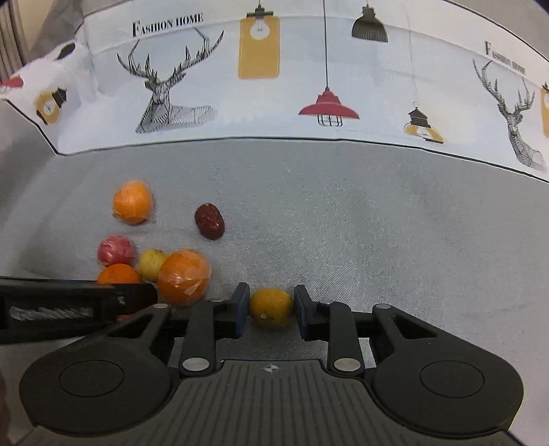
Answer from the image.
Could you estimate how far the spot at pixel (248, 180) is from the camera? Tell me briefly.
I'd estimate 247 millimetres.
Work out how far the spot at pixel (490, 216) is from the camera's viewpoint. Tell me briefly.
Somewhere near 206 millimetres.
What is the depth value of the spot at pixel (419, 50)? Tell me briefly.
279 millimetres or so.
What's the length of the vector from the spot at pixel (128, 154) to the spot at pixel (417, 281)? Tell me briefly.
Just about 350 millimetres.
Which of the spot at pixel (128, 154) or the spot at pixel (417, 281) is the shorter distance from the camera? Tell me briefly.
The nearer one is the spot at pixel (417, 281).
